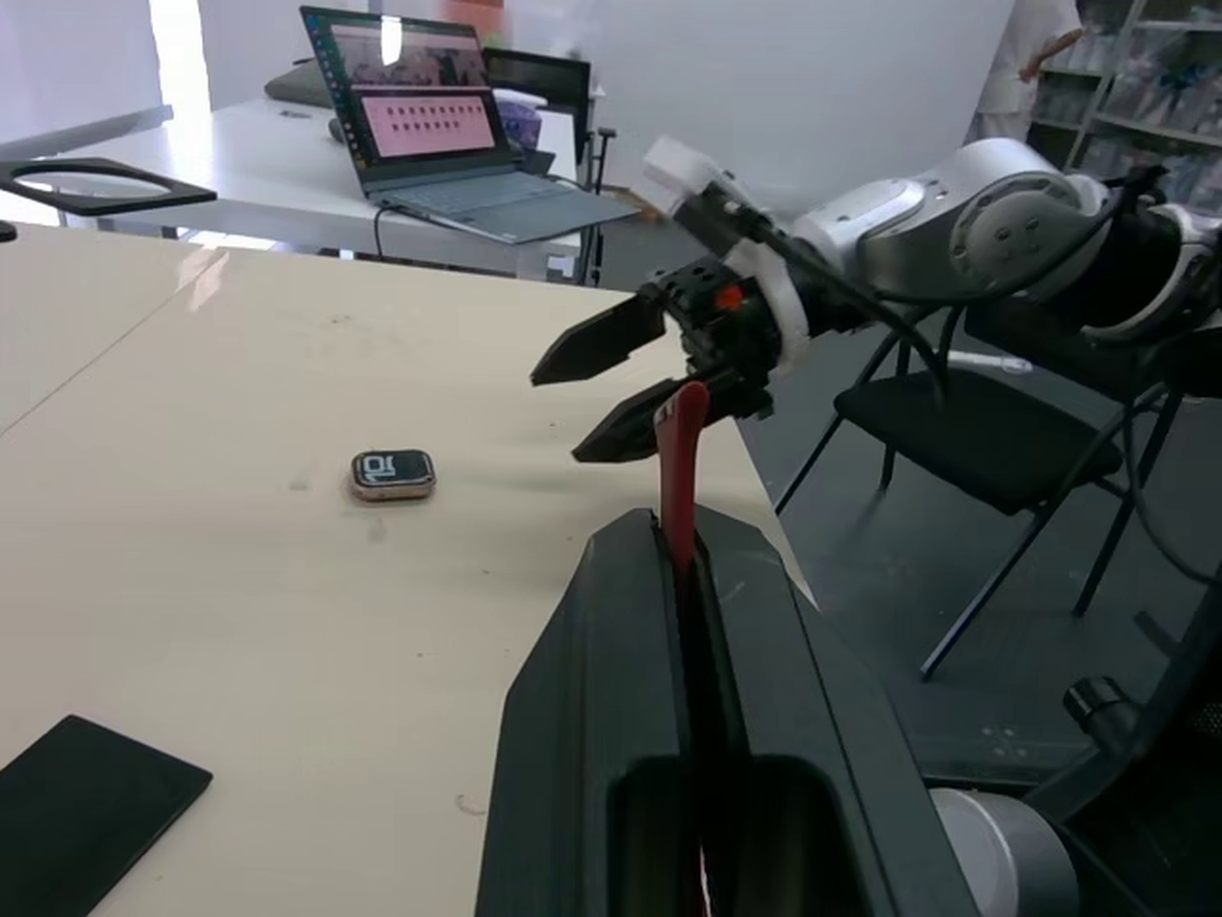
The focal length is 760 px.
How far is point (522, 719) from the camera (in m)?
0.066
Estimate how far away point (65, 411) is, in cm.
40.3
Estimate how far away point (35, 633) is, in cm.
27.7
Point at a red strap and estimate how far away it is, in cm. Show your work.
Pixel: (680, 419)
Edges: (668, 549), (684, 386)
Size in the image = √((684 - 668)² + (549 - 386)²) = 164 px
Actual size ≈ 1.8 cm
Distance from the camera = focal length × actual size / size in the image = 760 × 1.8 / 164 = 8.3 cm
